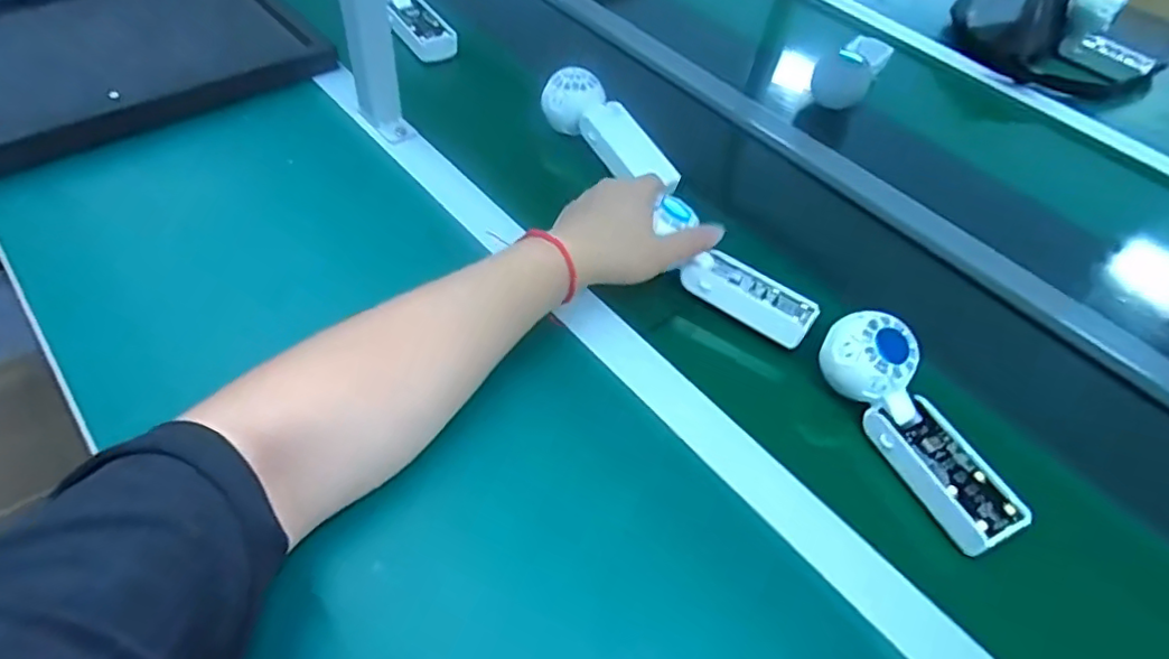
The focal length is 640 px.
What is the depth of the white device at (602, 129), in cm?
61.8
